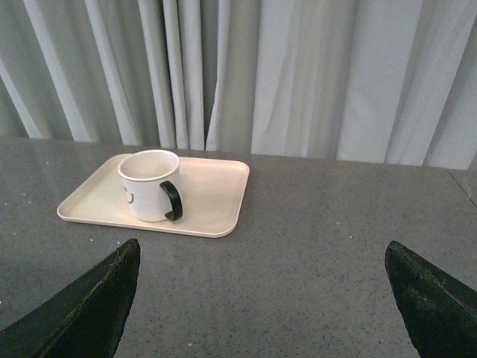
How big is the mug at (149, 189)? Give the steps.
Real span ≈ 12.0 cm
Opposite edges: (147, 151), (152, 221)
Span in the image = √((152 - 147)² + (221 - 151)²) = 70 px
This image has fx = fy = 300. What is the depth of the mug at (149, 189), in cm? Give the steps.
Distance = focal length · real span / span in the image = 300 · 12.0 / 70 = 51.4 cm
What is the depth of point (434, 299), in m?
0.076
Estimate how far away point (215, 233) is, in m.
0.448
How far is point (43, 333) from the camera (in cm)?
6.0
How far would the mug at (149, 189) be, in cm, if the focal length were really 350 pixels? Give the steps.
Distance = focal length · real span / span in the image = 350 · 12.0 / 70 = 60.0 cm
